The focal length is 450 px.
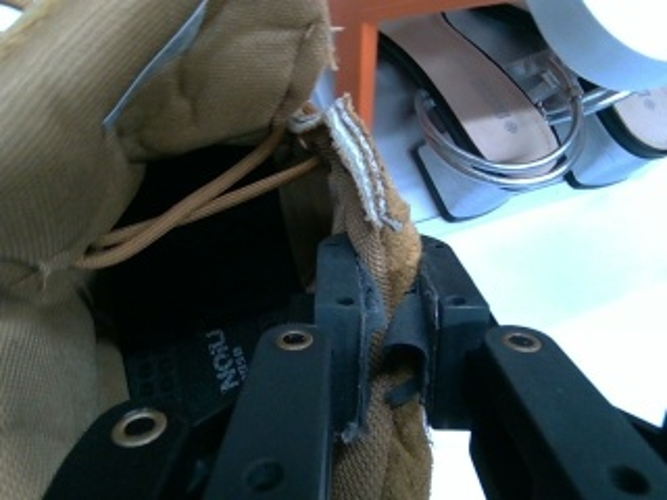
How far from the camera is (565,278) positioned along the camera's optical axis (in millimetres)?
286

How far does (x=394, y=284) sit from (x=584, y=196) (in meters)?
0.267

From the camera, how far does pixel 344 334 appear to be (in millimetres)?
78

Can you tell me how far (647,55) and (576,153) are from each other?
110mm

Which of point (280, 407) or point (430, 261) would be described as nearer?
point (280, 407)

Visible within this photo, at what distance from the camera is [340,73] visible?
225 mm

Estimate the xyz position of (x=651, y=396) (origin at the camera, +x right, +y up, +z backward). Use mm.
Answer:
(202, -93, -281)

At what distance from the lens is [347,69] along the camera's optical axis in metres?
0.217

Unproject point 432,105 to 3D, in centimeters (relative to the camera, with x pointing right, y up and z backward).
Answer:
(5.1, 7.4, -23.1)

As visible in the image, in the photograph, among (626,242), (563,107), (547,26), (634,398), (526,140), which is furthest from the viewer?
(626,242)

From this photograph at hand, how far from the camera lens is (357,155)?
9.6 centimetres

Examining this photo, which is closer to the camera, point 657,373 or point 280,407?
point 280,407

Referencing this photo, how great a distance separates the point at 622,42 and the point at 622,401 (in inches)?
10.04

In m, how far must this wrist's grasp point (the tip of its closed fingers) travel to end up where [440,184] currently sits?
0.153

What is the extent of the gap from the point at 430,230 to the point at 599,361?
13.8cm

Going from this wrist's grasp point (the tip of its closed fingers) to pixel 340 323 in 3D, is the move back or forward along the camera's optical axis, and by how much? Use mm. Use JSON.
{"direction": "back", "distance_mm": 35}

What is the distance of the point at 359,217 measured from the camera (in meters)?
0.099

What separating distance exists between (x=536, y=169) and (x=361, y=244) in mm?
137

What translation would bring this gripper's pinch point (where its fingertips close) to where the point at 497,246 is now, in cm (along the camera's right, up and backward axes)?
(9.0, 0.9, -16.6)

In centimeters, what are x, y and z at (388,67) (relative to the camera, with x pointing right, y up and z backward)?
(3.5, 11.4, -28.2)

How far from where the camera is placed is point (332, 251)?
9.9 cm

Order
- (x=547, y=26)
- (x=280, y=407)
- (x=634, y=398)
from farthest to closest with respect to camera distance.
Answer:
(x=634, y=398) > (x=547, y=26) > (x=280, y=407)

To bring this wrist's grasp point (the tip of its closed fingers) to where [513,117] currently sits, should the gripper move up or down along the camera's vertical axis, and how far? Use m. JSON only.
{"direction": "up", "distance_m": 0.074}

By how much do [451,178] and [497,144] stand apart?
3.3 centimetres

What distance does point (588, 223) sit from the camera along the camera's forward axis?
0.301 meters

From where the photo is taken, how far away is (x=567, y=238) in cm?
29.4

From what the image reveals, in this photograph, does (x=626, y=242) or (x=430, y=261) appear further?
(x=626, y=242)
